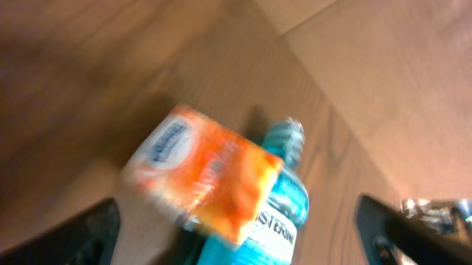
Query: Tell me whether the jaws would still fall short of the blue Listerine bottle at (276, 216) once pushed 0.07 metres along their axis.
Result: no
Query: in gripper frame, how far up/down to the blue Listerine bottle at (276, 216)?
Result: down by 0.050 metres
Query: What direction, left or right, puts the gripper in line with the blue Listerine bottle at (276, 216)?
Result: right
